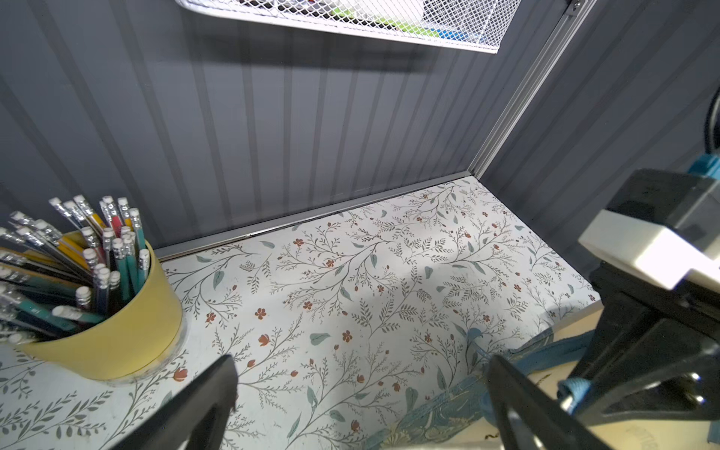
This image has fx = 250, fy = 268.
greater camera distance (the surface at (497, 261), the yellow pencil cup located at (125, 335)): The surface at (497, 261)
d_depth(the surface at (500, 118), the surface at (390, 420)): 15.2 inches
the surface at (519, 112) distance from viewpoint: 27.8 inches
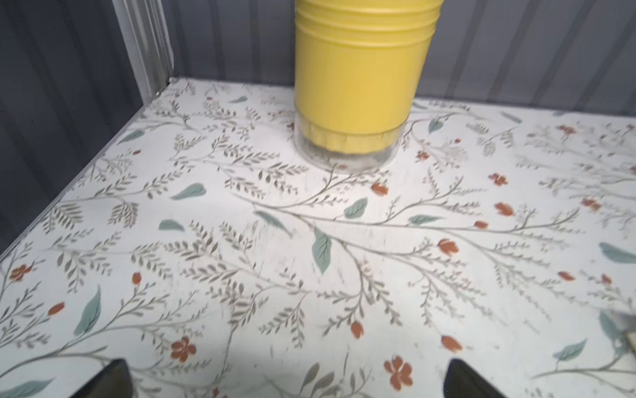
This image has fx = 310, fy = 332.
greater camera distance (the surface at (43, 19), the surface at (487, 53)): The surface at (487, 53)
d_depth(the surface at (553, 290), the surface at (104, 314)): 1.8 inches
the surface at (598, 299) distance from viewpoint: 9.4 inches
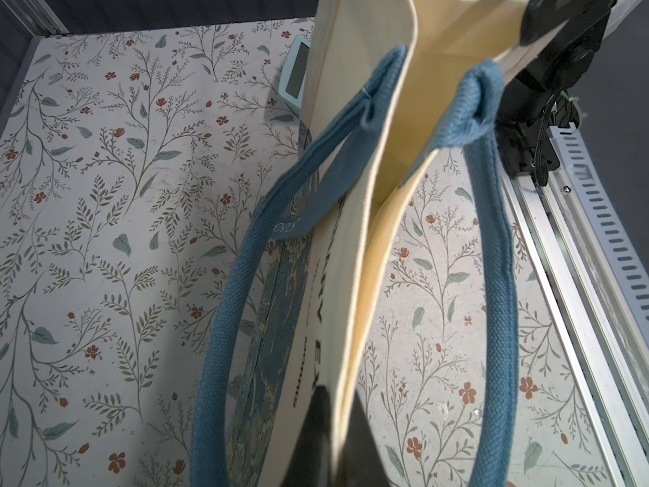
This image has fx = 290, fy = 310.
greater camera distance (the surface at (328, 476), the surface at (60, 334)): The surface at (60, 334)
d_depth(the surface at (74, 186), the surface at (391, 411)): 4.2 inches
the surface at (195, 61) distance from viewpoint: 18.9 inches
